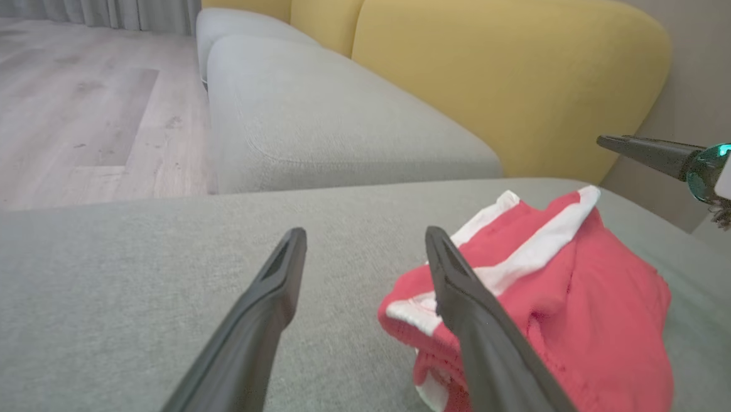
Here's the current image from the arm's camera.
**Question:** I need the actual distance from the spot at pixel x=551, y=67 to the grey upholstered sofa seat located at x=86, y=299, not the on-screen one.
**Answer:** Roughly 78.8 cm

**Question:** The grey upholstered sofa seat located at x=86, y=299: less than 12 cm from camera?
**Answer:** No

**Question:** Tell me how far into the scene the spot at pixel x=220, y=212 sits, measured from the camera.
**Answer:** Roughly 26.0 cm

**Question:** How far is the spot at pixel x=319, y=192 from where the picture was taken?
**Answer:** Roughly 32.5 cm

